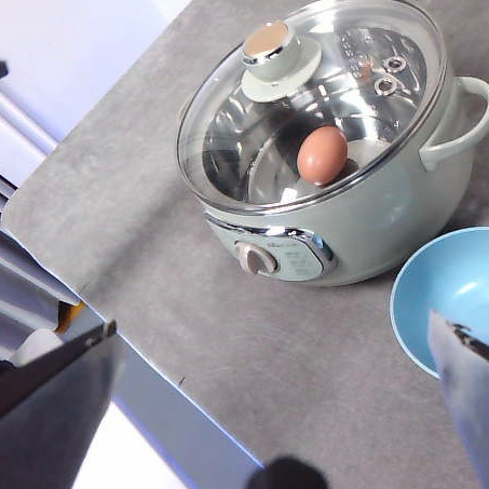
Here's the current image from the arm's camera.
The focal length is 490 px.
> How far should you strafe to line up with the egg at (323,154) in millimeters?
39 mm to the right
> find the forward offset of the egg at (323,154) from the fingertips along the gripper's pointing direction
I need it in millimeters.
311 mm
